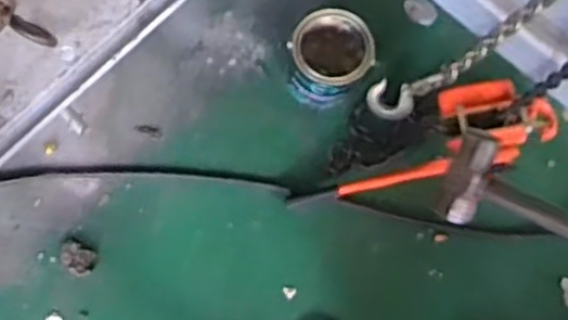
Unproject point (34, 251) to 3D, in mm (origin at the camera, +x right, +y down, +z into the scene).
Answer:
(-532, 196, 1524)

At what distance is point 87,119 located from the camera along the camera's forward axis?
5.121ft

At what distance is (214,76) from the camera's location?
166.0cm

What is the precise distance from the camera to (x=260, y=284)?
5.124 feet

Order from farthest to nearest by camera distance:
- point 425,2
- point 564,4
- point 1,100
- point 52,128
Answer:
point 52,128, point 425,2, point 564,4, point 1,100

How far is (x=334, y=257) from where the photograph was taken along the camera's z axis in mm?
1600

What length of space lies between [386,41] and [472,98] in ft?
0.806

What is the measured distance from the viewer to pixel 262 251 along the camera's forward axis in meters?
1.570

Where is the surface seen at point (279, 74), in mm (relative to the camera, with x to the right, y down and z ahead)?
(-14, -193, 1669)

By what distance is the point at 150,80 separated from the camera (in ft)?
5.337

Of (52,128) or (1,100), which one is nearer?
(1,100)

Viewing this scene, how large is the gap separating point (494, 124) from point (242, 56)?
553 millimetres

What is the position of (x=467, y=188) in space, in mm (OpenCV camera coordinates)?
(209, 31, 908)

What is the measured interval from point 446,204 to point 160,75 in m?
0.881

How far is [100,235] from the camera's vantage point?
1530 mm

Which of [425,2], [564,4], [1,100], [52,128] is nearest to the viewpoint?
[1,100]

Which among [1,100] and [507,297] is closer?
[1,100]

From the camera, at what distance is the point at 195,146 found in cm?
161.4

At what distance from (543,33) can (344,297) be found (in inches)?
25.83

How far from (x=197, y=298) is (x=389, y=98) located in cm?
59.5

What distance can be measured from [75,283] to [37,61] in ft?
2.065

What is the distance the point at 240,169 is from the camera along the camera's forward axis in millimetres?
1601

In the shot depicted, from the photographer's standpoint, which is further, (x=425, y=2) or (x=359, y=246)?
(x=359, y=246)
